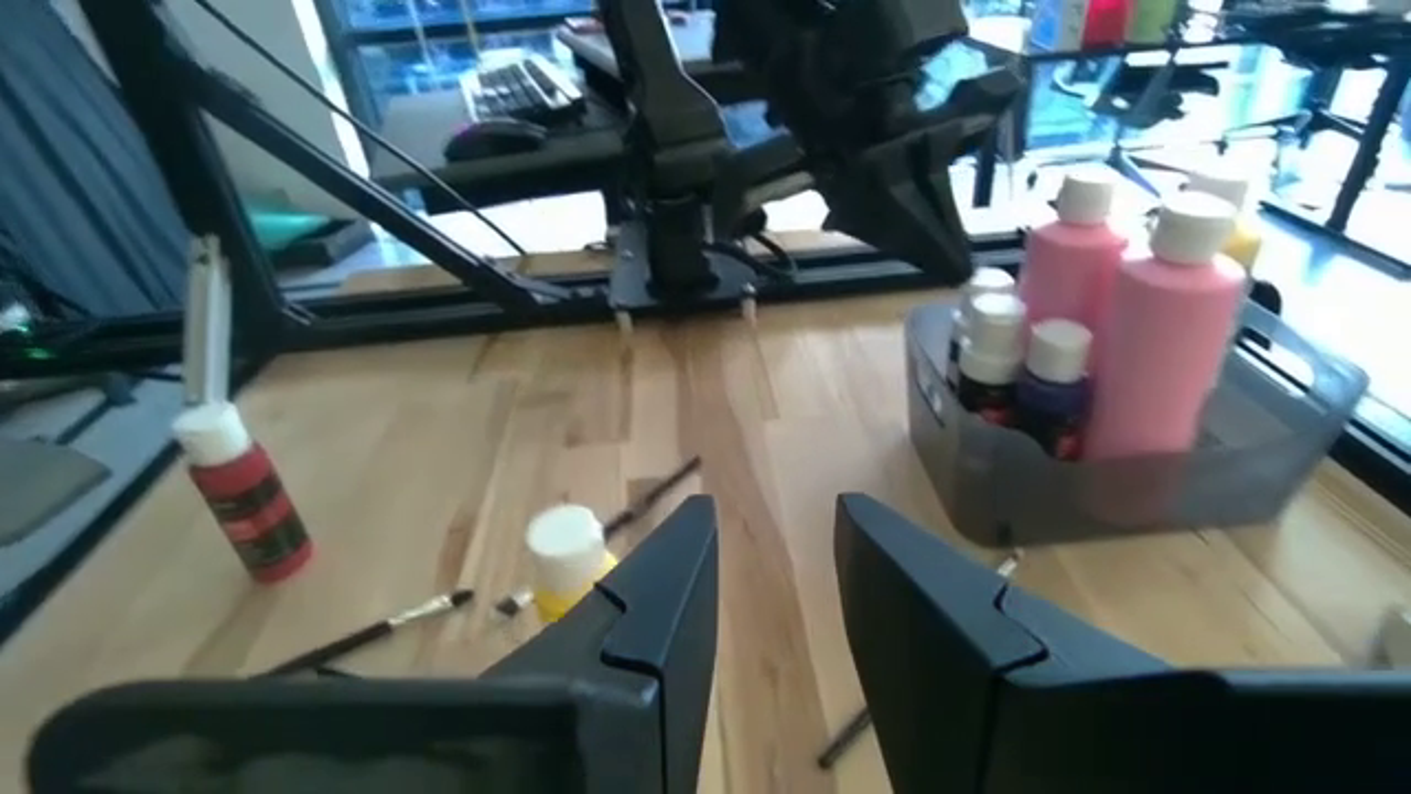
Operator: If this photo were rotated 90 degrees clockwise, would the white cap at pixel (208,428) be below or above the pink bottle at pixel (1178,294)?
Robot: above
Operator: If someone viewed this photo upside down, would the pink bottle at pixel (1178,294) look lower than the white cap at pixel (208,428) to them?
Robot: yes
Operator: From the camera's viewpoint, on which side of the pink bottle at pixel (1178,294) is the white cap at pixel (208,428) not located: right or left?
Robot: right
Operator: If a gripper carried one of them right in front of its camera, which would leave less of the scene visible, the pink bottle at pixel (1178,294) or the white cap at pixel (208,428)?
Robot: the pink bottle
